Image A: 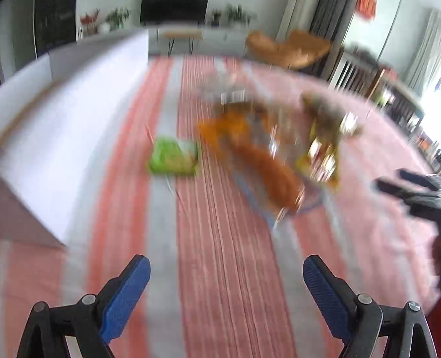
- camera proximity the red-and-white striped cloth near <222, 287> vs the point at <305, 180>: red-and-white striped cloth near <222, 287>
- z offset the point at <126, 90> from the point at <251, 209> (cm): 8.6
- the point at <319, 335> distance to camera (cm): 11.5
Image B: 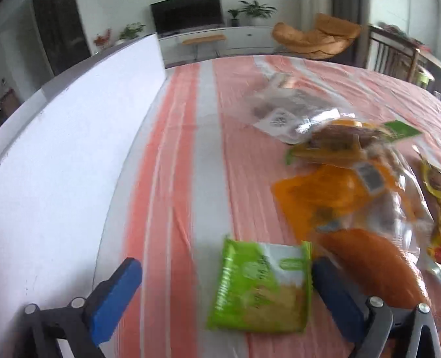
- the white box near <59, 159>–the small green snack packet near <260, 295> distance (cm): 13.9
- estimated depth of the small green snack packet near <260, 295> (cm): 8.8
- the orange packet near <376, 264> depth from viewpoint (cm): 7.9
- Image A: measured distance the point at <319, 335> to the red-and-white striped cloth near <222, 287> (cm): 9.8
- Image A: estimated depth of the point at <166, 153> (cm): 21.2
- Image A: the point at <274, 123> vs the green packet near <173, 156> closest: green packet near <173, 156>
